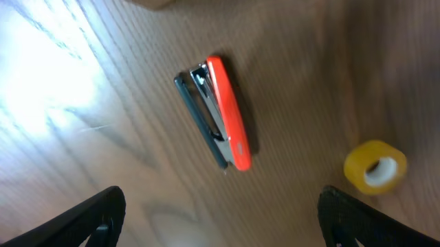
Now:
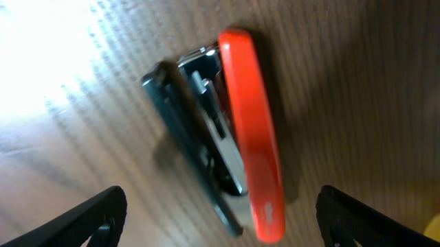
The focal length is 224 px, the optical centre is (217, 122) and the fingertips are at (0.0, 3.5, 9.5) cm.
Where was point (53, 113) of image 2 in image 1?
[123, 103]
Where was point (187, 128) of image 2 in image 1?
[194, 107]
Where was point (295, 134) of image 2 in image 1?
[252, 109]
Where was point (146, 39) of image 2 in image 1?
[171, 61]
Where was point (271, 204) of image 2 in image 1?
[240, 142]
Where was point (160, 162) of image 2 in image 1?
[179, 129]
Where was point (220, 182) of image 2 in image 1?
[213, 134]
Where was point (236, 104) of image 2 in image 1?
[217, 89]
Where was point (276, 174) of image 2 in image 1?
[241, 126]
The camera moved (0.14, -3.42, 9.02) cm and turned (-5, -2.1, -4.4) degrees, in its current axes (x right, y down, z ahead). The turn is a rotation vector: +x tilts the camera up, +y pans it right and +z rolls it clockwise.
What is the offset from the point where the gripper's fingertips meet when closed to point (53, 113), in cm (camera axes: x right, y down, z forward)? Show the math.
Match in image 1: (123, 103)
Lens distortion: small
Corrected for the turn = (123, 103) rotated by (5, 2.1, 4.4) degrees = (134, 77)
Parallax in x = 134 - 53 = 81 px
Pixels from centre = 134 - 217 = -83 px
Depth = (focal length · move right - pixels from centre · move ahead) / parallax = (224 · 0.14 - (-83) · 9.02) / 81 = (31.36 - (-748.66)) / 81 = 780.02 / 81 = 9.6 cm
Right of the camera = (x - centre x) · depth / focal length = (53 - 217) · 9.6 / 224 = -7.0 cm
Down from the camera = (y - centre y) · depth / focal length = (113 - 122) · 9.6 / 224 = -0.4 cm
Offset = (right, down, depth) - fingertips = (-7.0, -0.4, 9.6) - (0.0, 3.5, 9.5) = (-7.0, -3.9, 0.1) cm
Between the fingers? no
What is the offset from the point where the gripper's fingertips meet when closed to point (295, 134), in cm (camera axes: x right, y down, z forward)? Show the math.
Match in image 1: (252, 109)
Lens distortion: small
Corrected for the turn = (252, 109) rotated by (5, 2.1, 4.4) degrees = (262, 92)
Parallax in y = 92 - 134 = -42 px
Pixels from centre = 92 - 122 = -30 px
Depth = (focal length · move down - pixels from centre · move ahead) / parallax = (224 · (-3.42) - (-30) · 9.02) / (-42) = (-766.08 - (-270.6)) / (-42) = -495.48 / (-42) = 11.8 cm
Right of the camera = (x - centre x) · depth / focal length = (295 - 217) · 11.8 / 224 = 4.1 cm
Down from the camera = (y - centre y) · depth / focal length = (134 - 122) · 11.8 / 224 = 0.6 cm
Offset = (right, down, depth) - fingertips = (4.1, 0.6, 11.8) - (0.0, 3.5, 9.5) = (4.1, -2.9, 2.3) cm
Between the fingers? no
